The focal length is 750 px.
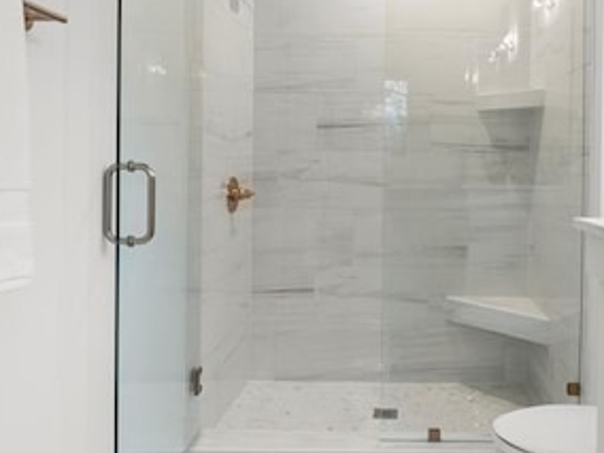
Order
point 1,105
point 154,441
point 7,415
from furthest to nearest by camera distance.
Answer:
point 154,441 > point 7,415 > point 1,105

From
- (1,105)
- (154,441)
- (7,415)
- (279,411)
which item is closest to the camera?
(1,105)

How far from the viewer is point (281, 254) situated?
3.44 metres

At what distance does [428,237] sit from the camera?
267 centimetres

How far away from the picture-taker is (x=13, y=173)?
1.22 m

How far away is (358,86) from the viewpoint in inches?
125

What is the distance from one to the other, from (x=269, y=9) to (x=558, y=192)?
1.55 metres

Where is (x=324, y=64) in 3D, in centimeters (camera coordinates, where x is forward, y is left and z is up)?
(325, -10, 71)

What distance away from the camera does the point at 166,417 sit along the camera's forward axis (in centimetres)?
239

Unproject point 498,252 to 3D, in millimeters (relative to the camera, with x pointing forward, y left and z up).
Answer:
(2632, -707, -91)

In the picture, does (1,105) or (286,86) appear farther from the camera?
(286,86)

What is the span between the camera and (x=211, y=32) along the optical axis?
9.21 ft

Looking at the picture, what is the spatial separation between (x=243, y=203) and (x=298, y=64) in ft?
2.14

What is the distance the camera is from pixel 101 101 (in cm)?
188

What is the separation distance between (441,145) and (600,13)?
70 cm

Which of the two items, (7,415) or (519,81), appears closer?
(7,415)

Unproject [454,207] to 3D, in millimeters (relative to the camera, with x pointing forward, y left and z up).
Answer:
(2647, -549, 69)

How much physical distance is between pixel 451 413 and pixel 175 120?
4.51 feet

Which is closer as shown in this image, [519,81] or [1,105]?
[1,105]

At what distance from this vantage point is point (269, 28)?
328 cm

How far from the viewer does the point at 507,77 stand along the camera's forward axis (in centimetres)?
260

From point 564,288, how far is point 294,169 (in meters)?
1.28

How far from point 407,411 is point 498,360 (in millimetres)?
374
